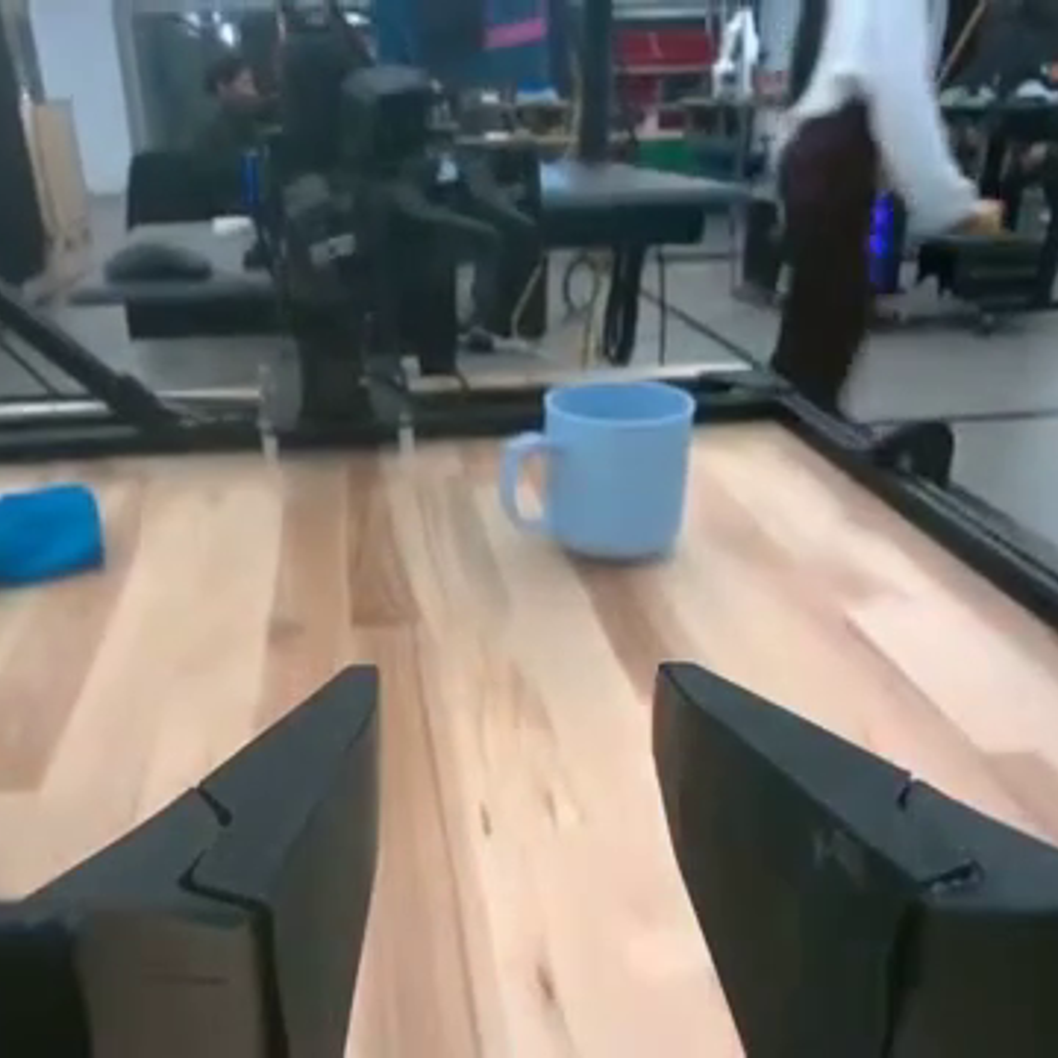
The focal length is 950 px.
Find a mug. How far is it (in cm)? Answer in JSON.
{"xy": [609, 442], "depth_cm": 52.8}
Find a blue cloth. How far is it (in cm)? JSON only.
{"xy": [7, 542], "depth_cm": 56.7}
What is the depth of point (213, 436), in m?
0.77
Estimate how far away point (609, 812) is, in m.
0.38
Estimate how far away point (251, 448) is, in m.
0.77
